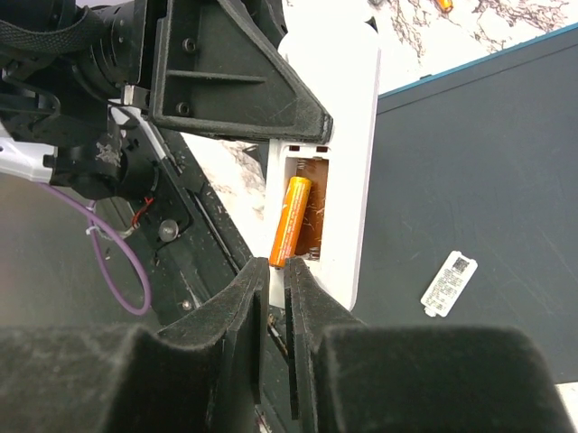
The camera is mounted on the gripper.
Which one is deeper in the image, point x=406, y=72 or the remote control located at x=352, y=135?
Given the remote control located at x=352, y=135 and point x=406, y=72, the farther one from the lens is point x=406, y=72.
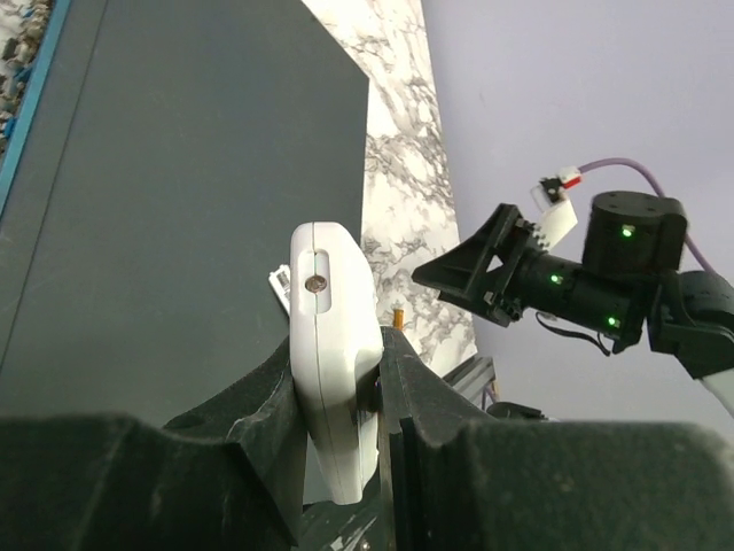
Which one is deeper in the image, the remote located at x=334, y=346 or point x=224, y=107?
Given point x=224, y=107 and the remote located at x=334, y=346, the farther one from the lens is point x=224, y=107.
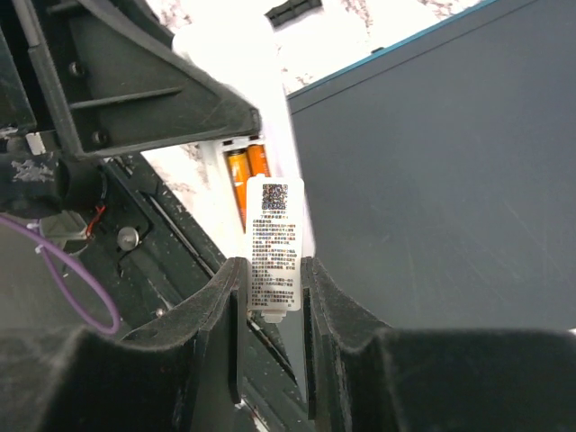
Which one is deeper in the image, the white labelled plate located at x=275, y=230 or point x=481, y=325?
Given point x=481, y=325 and the white labelled plate located at x=275, y=230, the farther one from the lens is point x=481, y=325.
